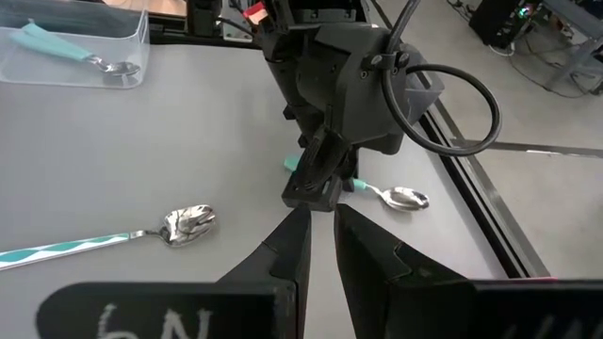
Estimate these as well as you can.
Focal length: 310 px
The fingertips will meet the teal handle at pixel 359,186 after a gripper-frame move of 0.067 m right, 0.109 m down and 0.268 m forward.
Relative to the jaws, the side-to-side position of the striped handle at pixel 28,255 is 0.251 m left.
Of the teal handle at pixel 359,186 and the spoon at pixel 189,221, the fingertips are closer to the spoon.
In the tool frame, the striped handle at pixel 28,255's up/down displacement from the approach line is 0.113 m down.
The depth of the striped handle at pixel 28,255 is 0.268 m.
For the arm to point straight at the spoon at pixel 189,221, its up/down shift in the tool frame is 0.105 m down.
